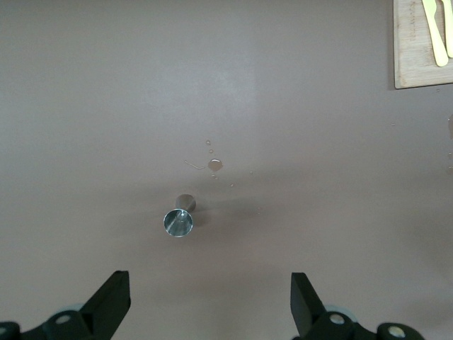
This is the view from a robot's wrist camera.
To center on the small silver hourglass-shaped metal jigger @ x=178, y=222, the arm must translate left.
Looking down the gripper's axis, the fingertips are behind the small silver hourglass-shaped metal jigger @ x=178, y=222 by 29cm.
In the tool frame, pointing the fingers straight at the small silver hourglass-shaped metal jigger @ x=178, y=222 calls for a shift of 7cm left and 5cm down.
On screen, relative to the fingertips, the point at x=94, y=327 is lower.
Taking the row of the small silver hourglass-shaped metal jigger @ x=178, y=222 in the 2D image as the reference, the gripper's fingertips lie below it.
